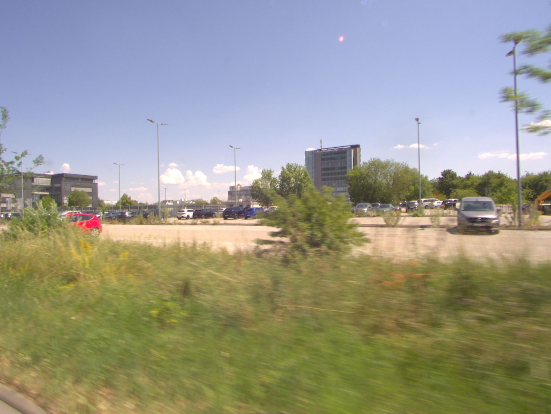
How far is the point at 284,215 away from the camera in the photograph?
7.99m

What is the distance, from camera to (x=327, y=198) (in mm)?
8034

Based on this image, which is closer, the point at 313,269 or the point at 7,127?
the point at 313,269

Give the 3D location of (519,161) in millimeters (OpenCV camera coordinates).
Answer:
(14003, -2510, 20299)

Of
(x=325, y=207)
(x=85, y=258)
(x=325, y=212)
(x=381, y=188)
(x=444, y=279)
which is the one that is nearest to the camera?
(x=444, y=279)

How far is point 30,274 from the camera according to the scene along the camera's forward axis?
6645 millimetres

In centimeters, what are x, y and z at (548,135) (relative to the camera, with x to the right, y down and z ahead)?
(310, -77, 403)

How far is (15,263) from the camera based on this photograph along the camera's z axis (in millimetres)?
7705

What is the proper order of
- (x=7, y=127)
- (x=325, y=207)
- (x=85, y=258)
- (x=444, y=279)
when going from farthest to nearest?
(x=7, y=127) → (x=325, y=207) → (x=85, y=258) → (x=444, y=279)

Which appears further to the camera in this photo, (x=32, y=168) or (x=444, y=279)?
(x=32, y=168)

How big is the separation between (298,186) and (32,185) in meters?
51.4

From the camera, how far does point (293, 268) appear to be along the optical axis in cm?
714

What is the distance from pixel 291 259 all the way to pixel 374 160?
54112 mm

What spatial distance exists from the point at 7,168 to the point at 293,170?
53993 millimetres

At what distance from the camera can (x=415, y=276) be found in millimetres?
5239

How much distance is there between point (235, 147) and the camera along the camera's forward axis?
50582mm

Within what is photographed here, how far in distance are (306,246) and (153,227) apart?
24128mm

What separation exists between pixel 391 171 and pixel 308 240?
5480 cm

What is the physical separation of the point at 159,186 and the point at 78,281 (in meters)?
29.7

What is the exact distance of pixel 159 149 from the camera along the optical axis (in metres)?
34.7

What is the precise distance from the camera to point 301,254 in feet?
24.9

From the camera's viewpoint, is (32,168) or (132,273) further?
(32,168)

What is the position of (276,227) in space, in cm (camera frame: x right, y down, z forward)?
(3, 45, 797)
